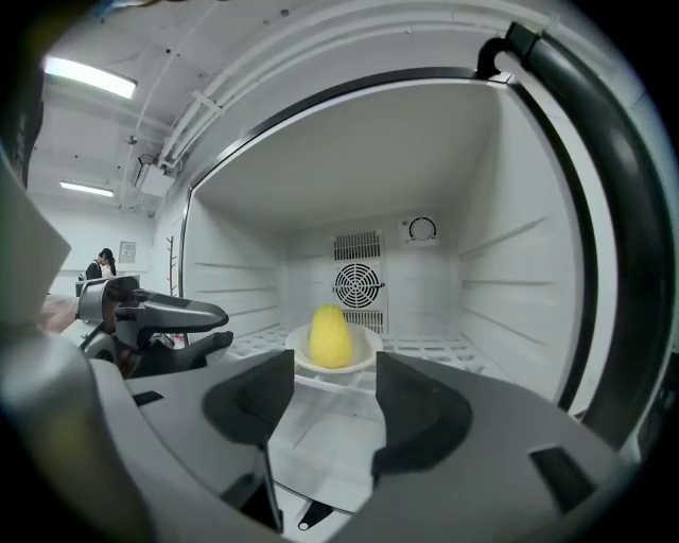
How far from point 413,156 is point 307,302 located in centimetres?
30.2

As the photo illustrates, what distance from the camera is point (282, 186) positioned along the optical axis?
0.192 metres

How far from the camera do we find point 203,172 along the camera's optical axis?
162mm

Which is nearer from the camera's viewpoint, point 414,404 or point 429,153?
point 414,404

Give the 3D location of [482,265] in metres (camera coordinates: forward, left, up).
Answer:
(0.144, -0.166, 0.007)

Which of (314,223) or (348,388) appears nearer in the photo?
(348,388)

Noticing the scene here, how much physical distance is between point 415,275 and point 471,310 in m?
0.102

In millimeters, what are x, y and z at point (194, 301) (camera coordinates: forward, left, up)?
(123, 133, -29)

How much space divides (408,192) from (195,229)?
30.7cm

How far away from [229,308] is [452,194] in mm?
379

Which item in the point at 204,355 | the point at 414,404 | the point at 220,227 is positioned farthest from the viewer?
the point at 220,227

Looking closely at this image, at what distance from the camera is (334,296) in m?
0.304

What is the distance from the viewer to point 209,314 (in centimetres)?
11.9

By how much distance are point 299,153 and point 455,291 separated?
0.282m

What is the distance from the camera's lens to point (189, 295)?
17.3cm

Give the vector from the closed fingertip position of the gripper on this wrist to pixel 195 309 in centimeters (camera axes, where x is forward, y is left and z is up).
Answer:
(0.7, 11.6, 2.0)

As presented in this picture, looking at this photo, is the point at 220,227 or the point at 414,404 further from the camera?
the point at 220,227

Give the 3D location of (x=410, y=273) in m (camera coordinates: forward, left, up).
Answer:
(0.254, -0.125, -0.003)

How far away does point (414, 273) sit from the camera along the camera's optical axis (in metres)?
0.251

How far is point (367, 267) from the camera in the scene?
27.8cm

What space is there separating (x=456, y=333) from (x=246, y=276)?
1.195ft

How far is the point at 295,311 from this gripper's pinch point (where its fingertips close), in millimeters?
249

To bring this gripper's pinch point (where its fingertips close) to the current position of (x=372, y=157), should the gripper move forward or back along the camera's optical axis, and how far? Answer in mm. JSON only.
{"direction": "forward", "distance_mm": 39}

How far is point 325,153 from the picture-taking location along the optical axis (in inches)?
5.58

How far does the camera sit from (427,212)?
0.795ft

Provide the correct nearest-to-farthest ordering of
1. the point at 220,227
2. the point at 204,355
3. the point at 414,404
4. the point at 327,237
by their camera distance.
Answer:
1. the point at 414,404
2. the point at 204,355
3. the point at 220,227
4. the point at 327,237

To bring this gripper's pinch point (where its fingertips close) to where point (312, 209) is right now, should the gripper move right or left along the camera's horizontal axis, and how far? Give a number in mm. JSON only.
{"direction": "left", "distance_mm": 31}
